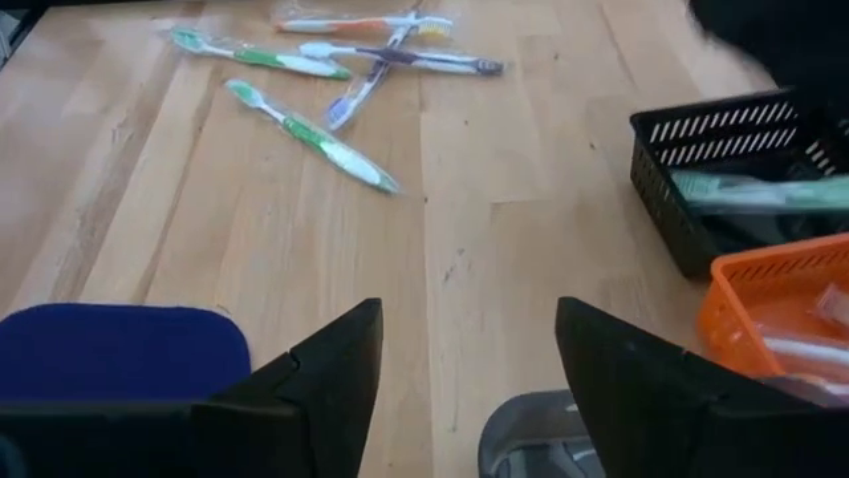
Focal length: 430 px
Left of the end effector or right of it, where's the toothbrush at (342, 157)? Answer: left
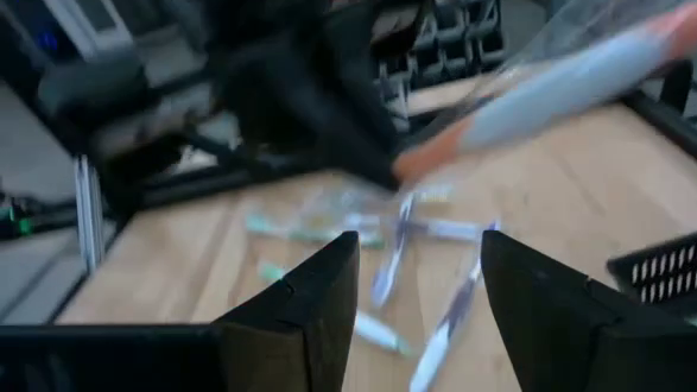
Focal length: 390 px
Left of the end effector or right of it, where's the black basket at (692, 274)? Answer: right
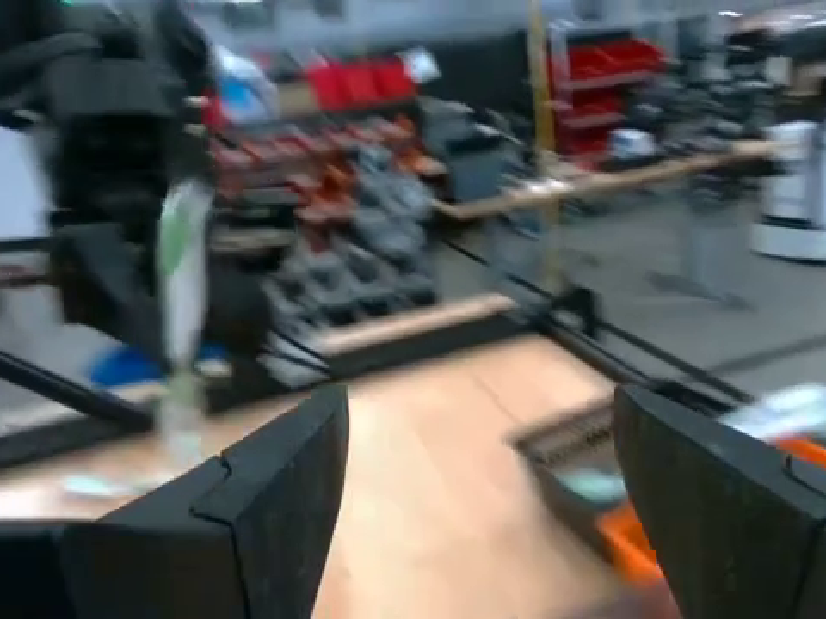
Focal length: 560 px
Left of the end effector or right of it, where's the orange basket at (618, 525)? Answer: right
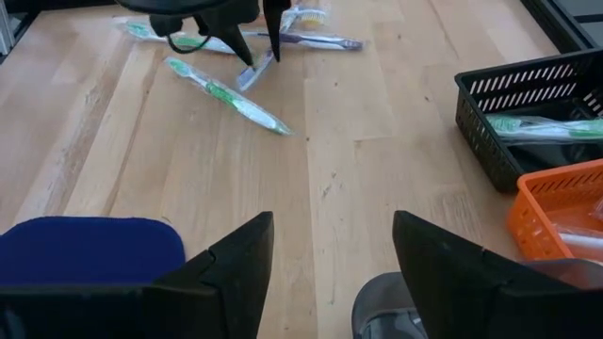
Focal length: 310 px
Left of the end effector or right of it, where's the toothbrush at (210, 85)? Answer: left
